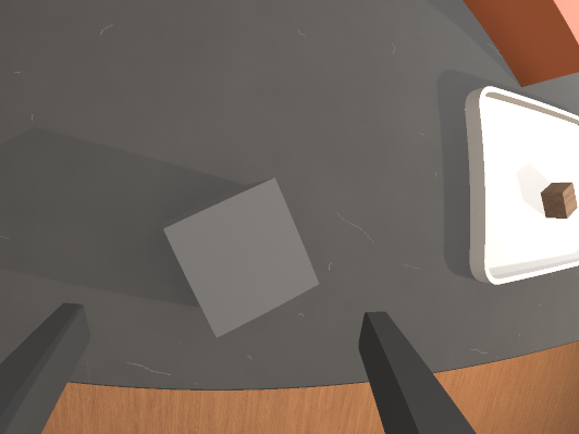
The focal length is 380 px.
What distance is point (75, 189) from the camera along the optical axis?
0.195 m

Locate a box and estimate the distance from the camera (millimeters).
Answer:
[533,15], 255 millimeters

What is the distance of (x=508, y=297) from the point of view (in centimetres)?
32.1

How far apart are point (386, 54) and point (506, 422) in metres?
2.092

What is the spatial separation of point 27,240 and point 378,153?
0.236m

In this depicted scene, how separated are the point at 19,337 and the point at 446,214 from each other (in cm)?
31.6

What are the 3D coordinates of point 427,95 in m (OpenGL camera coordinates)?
(0.110, 0.096, -0.279)

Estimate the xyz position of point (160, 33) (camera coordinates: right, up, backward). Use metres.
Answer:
(-0.078, 0.116, -0.209)

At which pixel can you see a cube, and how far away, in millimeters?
(241, 255), 173 millimeters

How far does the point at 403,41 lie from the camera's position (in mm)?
272

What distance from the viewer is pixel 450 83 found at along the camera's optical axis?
0.289 m

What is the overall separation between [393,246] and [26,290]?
0.807 feet

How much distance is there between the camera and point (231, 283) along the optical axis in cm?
17.1

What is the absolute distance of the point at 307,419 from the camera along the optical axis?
1.175 metres

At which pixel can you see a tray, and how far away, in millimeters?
[518, 183], 318 millimeters

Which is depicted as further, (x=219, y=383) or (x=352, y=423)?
(x=352, y=423)

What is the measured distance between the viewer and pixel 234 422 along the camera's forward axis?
1.086 metres

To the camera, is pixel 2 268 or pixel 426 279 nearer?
pixel 2 268

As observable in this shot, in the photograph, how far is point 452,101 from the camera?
11.39 inches
